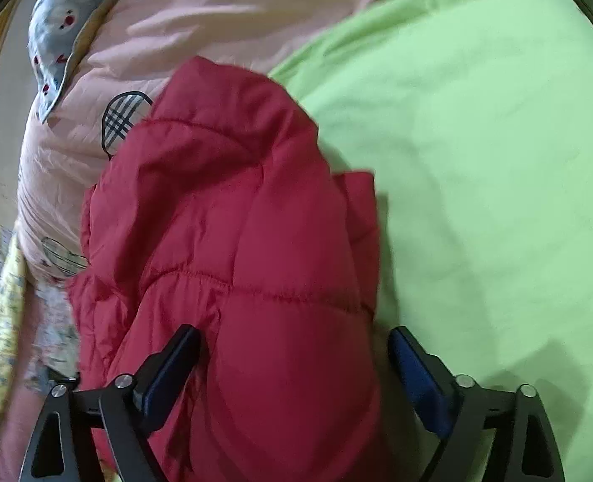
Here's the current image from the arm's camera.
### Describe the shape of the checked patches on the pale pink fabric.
rounded, somewhat heart-like

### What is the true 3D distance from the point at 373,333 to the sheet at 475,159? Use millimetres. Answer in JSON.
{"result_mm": 114}

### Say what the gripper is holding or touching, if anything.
no clear grip; left finger against puffy dark red fabric

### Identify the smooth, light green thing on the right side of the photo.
a cloth, like a bed sheet

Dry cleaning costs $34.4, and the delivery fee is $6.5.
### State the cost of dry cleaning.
$34.4

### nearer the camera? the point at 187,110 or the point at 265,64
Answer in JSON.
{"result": "point at 187,110"}

